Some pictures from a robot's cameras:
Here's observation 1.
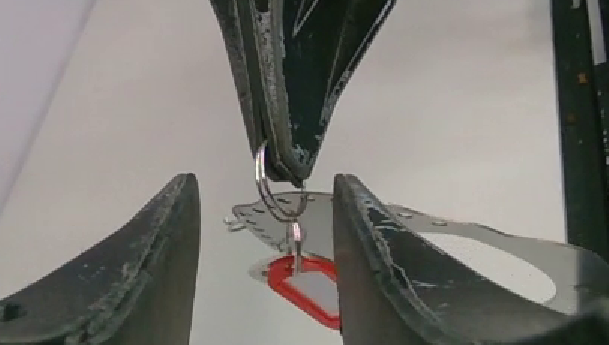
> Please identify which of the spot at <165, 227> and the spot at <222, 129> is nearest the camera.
spot at <165, 227>
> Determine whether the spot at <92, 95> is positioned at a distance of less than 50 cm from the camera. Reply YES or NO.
NO
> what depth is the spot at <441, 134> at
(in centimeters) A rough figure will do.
62
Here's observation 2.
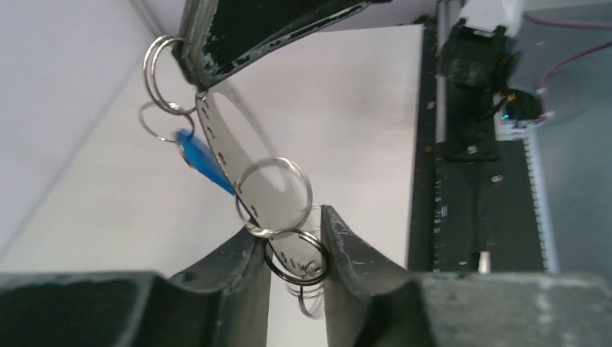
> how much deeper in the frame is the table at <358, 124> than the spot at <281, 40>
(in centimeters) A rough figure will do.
45
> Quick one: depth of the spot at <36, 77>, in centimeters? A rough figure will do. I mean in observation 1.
94
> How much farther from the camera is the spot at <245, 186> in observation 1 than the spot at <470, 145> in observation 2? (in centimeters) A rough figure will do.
21
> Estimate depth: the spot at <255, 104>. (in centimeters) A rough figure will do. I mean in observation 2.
67
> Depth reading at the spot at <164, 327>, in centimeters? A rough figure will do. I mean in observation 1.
10
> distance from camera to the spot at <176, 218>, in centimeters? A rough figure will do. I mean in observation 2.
55
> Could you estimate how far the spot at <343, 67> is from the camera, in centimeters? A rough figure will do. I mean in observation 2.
67
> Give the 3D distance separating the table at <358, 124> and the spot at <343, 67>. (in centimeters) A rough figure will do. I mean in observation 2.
16
